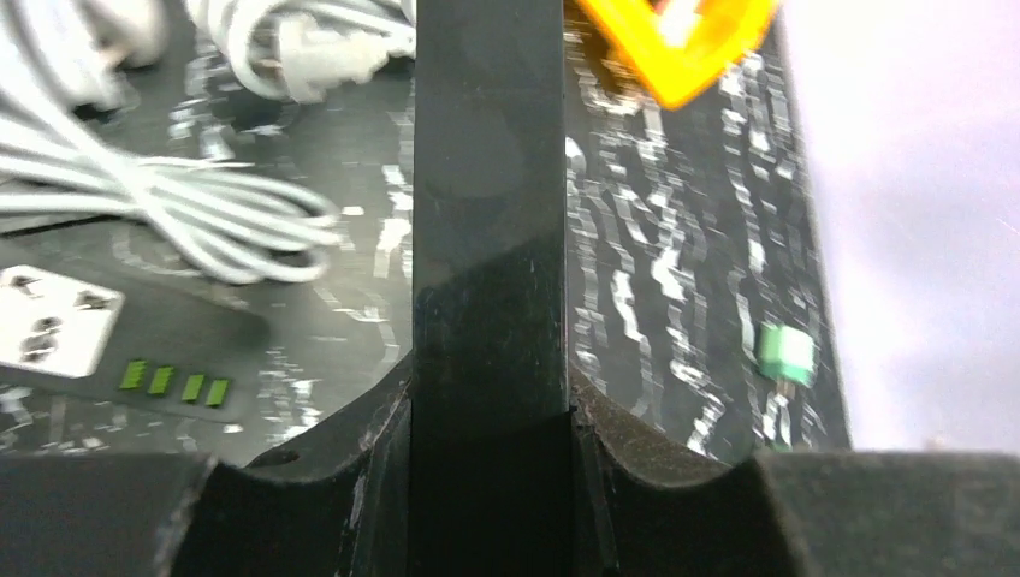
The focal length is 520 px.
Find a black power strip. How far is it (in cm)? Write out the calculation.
Position in the image: (114, 339)
Endpoints: (111, 400), (138, 278)
Size in pixels = √((138 - 111)² + (400 - 278)²) = 125 px
Real size ≈ 4.8 cm
Distance = focal length × real size / size in pixels = 520 × 4.8 / 125 = 20.0 cm
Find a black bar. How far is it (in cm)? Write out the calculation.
Position in the image: (490, 421)
Endpoints: (414, 287), (563, 287)
Size in pixels = 563 - 414 = 149 px
Real size ≈ 2.9 cm
Distance = focal length × real size / size in pixels = 520 × 2.9 / 149 = 10.1 cm
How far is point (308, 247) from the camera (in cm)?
25.5
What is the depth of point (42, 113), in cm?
19.0
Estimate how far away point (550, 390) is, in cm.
9.9
